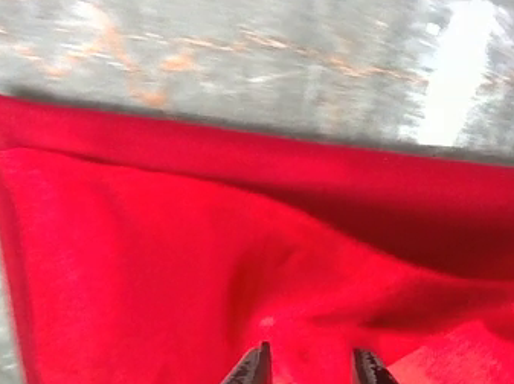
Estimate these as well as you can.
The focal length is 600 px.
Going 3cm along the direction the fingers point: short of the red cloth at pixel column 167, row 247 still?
Yes.
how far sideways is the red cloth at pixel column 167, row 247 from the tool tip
Left: 2.0in.
